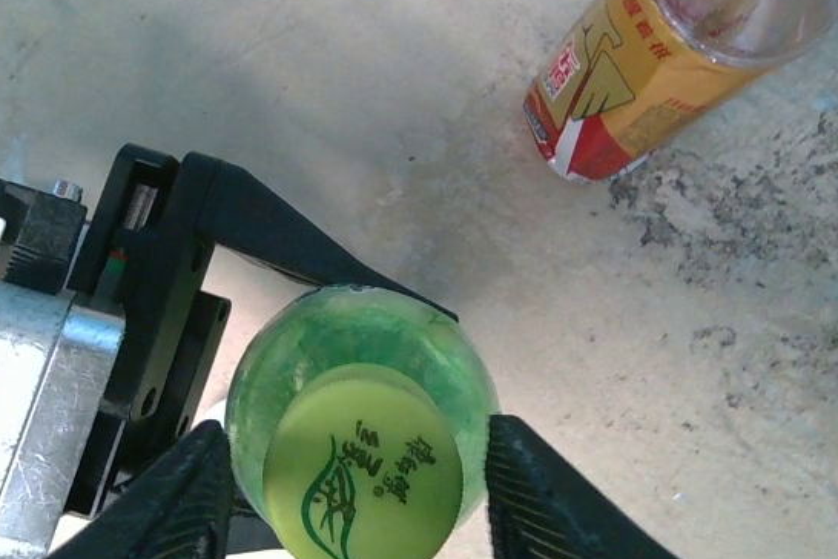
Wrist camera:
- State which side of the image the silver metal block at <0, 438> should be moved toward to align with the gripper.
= right
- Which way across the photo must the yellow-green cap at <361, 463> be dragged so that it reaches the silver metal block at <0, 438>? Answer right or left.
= left
